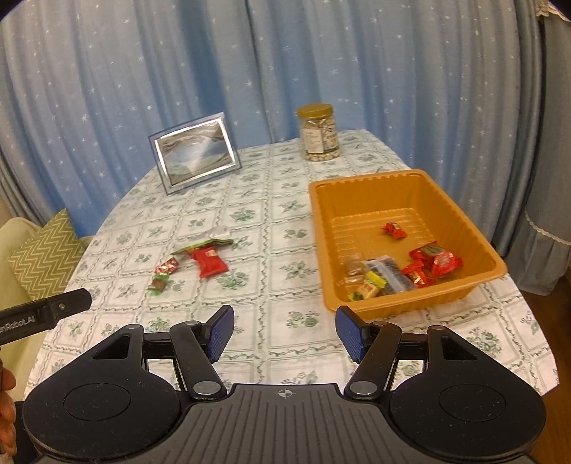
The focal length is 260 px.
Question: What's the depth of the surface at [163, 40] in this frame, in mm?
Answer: 641 mm

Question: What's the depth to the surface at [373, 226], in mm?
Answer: 432 mm

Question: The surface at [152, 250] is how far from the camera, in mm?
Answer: 500 mm

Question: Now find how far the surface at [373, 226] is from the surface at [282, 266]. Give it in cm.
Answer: 16.9 cm

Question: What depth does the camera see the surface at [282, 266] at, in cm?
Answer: 40.0 cm

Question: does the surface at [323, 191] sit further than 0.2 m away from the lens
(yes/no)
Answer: yes

